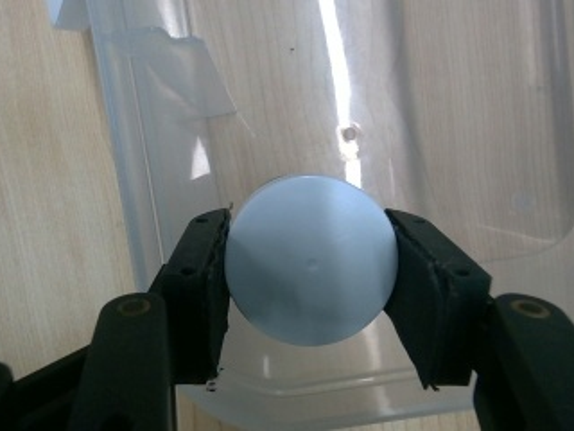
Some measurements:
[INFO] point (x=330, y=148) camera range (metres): 0.190
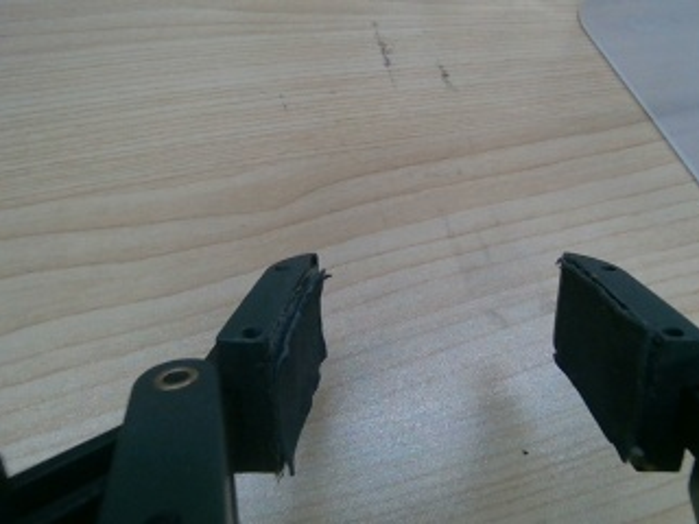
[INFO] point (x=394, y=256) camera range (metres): 0.147
